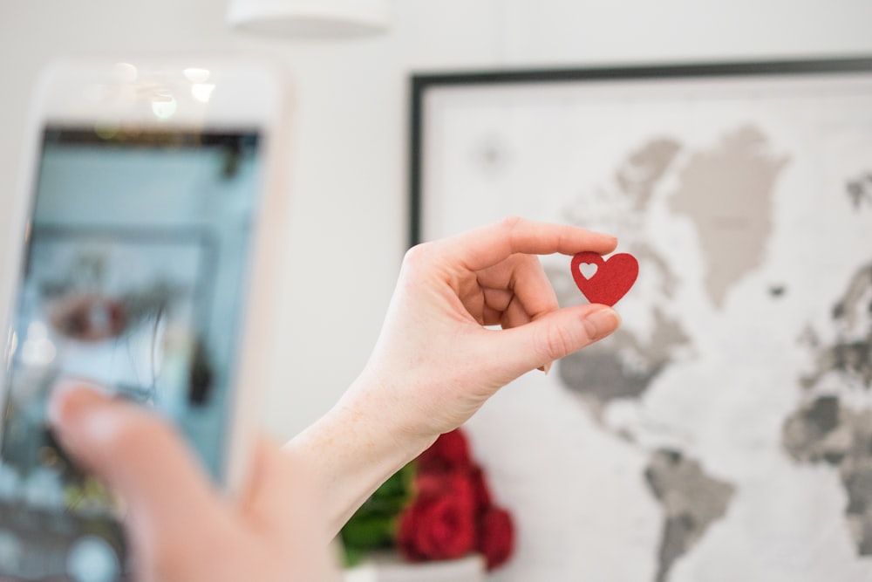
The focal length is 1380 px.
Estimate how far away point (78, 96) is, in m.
0.636
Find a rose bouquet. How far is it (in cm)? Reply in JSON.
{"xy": [433, 510], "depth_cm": 133.4}
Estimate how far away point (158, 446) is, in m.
0.558
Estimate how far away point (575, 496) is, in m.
1.472
